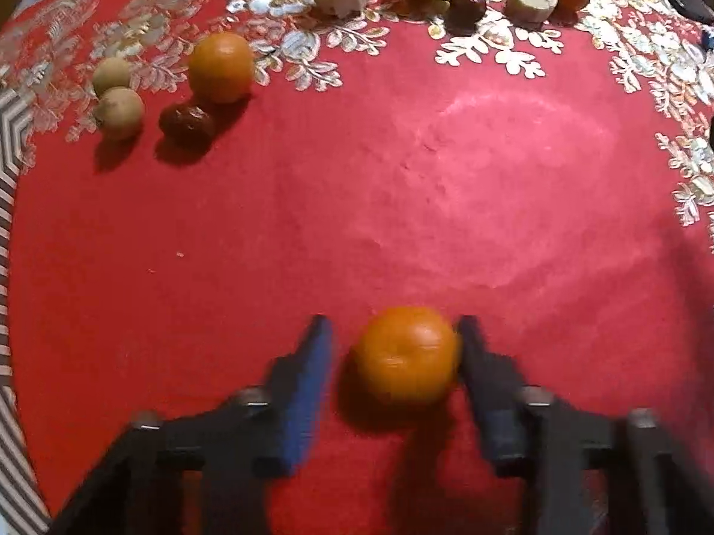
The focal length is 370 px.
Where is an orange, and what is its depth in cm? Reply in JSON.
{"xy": [408, 349], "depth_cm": 10.2}
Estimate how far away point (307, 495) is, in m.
0.107
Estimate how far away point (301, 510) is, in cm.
10.4
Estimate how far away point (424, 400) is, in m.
0.102
